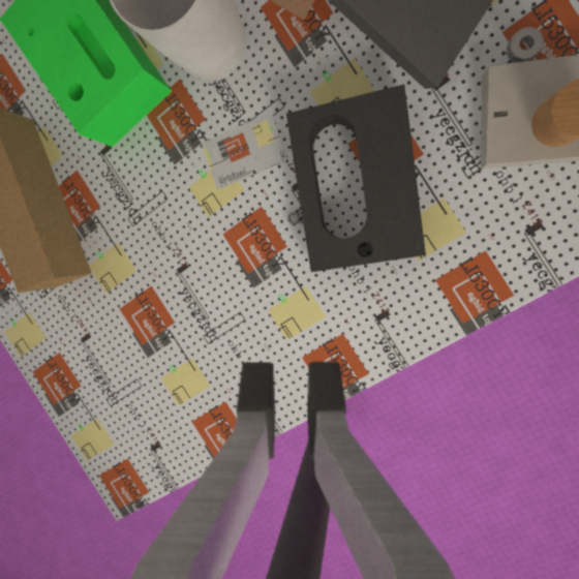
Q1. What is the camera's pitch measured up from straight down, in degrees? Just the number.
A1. 14

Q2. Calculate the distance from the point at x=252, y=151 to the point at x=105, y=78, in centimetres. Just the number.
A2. 16.4

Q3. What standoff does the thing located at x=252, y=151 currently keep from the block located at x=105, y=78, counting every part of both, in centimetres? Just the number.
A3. 6.8

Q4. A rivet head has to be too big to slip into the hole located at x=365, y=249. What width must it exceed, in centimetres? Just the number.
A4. 1.5

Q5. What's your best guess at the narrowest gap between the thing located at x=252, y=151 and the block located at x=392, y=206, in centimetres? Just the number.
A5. 1.2

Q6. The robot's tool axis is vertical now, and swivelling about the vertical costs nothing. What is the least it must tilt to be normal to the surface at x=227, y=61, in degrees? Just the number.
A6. 84

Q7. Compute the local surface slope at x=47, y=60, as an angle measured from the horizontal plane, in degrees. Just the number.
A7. 0

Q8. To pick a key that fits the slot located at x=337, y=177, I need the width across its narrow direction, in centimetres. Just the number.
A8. 4.5

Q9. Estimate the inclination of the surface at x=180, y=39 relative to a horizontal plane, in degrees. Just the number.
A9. 89

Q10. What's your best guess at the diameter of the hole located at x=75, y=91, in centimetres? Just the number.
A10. 1.8

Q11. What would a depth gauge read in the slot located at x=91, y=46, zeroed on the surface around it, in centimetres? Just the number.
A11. 1.5

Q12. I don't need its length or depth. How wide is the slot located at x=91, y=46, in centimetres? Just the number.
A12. 1.7

